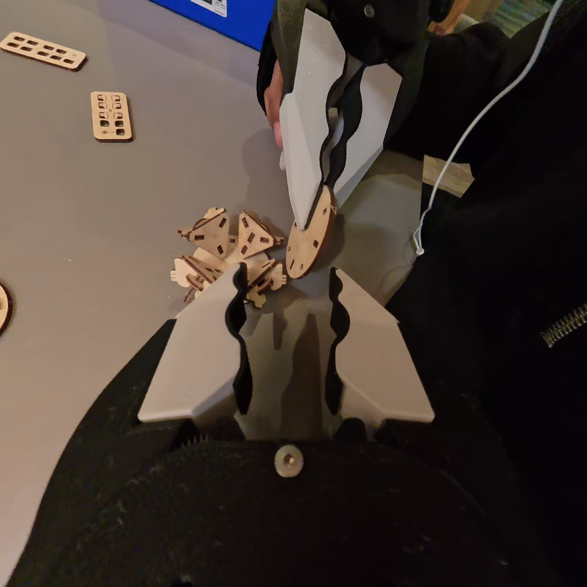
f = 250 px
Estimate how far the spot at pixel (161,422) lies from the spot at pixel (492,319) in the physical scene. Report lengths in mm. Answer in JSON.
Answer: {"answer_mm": 174}
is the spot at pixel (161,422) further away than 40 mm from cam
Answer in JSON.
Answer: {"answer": true}
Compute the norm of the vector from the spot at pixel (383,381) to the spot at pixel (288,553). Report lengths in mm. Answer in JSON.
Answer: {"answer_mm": 44}
